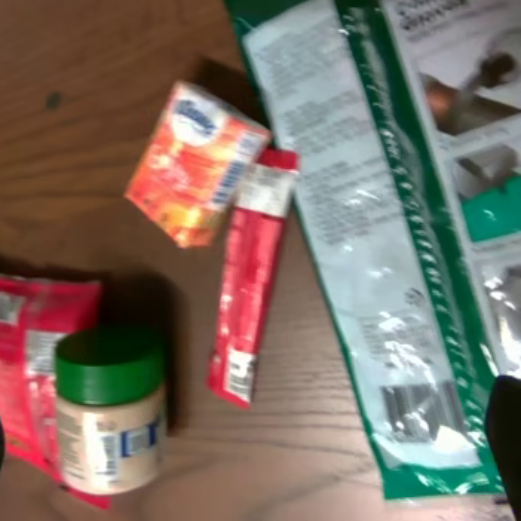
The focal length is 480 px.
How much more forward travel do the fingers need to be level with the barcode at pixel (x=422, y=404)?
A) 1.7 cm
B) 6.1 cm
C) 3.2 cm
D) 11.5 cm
D
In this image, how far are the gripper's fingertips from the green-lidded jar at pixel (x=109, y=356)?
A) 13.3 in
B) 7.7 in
B
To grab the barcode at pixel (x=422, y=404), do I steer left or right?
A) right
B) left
A
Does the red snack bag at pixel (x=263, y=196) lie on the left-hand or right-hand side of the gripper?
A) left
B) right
B
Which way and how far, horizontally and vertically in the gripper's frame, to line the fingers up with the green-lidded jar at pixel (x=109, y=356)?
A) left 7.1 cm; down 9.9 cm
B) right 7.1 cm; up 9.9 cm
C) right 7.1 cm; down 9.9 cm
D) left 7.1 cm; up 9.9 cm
A
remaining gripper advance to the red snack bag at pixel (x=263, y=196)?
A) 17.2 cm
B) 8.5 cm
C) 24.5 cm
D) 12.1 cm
A
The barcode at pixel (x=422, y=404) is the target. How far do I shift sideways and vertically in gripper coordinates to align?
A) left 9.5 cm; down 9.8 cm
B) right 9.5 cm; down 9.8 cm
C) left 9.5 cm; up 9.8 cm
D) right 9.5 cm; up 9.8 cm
B
